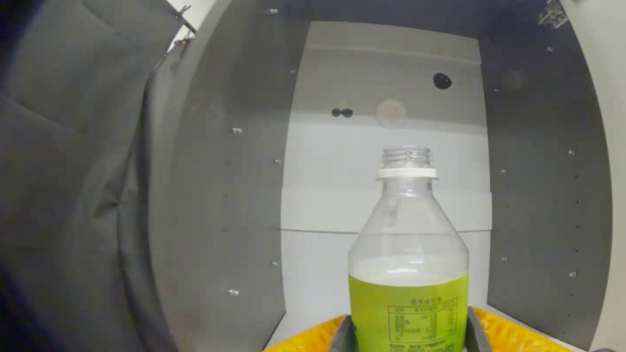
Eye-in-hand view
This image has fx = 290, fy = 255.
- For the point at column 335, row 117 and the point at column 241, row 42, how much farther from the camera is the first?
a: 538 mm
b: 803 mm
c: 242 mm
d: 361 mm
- c
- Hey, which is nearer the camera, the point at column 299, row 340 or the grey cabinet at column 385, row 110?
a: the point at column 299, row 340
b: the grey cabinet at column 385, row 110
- a
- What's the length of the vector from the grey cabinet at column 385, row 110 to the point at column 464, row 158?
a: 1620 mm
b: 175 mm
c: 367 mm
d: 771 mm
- b
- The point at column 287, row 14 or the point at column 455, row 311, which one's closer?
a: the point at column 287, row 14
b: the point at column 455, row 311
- b
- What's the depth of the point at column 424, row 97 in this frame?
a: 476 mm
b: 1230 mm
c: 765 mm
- a
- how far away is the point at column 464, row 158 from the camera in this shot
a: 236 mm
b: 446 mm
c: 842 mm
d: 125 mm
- b
